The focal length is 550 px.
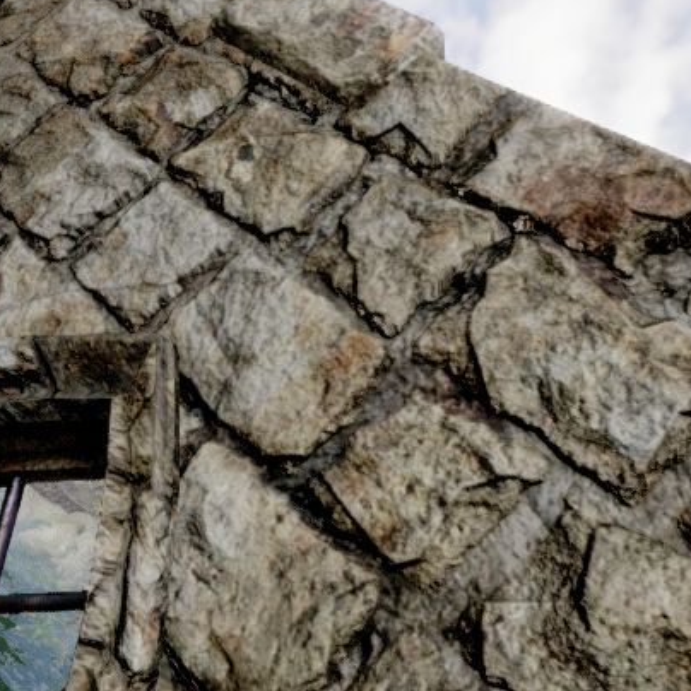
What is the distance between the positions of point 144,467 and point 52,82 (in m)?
1.56

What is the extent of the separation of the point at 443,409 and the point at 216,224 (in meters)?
0.82

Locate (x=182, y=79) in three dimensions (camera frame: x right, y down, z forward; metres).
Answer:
(-0.54, -0.84, 1.87)

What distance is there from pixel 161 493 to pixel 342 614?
18.0 inches

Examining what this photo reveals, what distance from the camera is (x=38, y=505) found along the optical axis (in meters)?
33.2

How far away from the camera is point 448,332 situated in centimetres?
127

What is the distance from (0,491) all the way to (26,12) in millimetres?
37062

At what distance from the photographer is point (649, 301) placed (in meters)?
1.23

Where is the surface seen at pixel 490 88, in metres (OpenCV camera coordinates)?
(0.38, -0.67, 1.61)

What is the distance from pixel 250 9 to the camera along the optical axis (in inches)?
76.0

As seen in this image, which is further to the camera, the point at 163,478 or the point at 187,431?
the point at 187,431

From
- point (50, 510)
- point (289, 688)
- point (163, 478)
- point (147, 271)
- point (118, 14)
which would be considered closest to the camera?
point (289, 688)

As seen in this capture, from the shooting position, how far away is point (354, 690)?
3.11 ft

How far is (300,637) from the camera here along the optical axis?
3.30ft

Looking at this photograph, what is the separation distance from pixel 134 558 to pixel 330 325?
687mm

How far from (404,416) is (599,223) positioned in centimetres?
64

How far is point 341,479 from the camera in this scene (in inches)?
45.1

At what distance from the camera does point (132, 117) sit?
72.2 inches

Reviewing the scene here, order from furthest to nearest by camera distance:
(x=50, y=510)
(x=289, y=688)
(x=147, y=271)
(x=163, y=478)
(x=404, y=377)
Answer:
(x=50, y=510) → (x=147, y=271) → (x=404, y=377) → (x=163, y=478) → (x=289, y=688)

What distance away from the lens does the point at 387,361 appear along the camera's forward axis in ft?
4.15

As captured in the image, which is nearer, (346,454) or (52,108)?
(346,454)

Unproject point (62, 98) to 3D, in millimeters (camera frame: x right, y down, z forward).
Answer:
(-978, -834, 1951)
